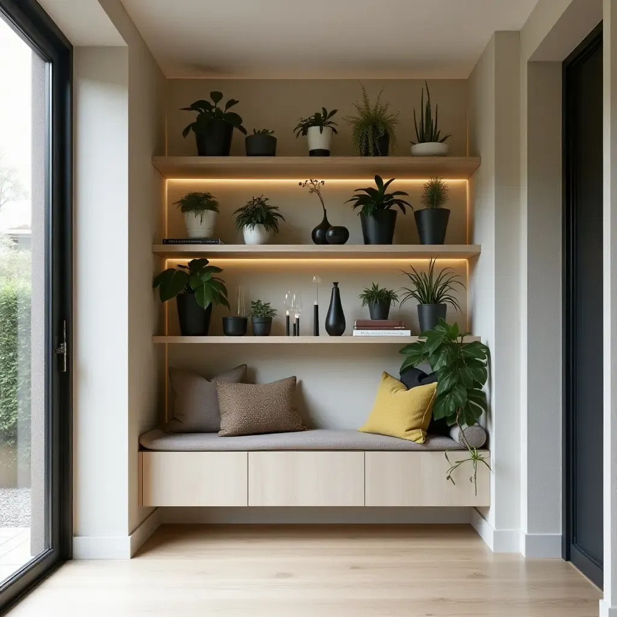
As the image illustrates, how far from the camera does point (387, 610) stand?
108 inches

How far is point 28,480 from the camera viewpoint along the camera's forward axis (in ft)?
9.61

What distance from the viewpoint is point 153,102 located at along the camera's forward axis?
3910mm

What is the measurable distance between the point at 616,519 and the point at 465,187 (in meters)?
2.33

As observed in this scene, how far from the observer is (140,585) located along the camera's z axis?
3025 millimetres

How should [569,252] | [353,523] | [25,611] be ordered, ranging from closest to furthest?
[25,611]
[569,252]
[353,523]

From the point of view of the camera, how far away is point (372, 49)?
379 cm

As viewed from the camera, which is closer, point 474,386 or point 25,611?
point 25,611

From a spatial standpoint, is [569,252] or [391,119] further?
[391,119]

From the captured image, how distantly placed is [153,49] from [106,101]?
24.2 inches

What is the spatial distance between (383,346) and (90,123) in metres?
2.10

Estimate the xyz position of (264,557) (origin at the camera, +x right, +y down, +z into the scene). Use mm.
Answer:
(-222, 1264, 3432)

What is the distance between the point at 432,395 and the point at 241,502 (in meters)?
1.18

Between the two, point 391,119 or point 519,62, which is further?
point 391,119

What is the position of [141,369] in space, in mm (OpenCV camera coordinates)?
(-898, 330, 3646)

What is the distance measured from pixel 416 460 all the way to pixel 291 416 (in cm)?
75

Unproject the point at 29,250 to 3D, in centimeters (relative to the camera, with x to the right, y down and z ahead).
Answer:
(-122, -25, 296)

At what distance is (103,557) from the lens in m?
3.35

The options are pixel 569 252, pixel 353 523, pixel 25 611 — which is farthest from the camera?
pixel 353 523

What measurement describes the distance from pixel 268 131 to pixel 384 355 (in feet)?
5.02

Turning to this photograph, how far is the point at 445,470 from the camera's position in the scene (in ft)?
11.9

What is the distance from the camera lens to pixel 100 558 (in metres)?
3.35

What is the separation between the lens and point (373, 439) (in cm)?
366
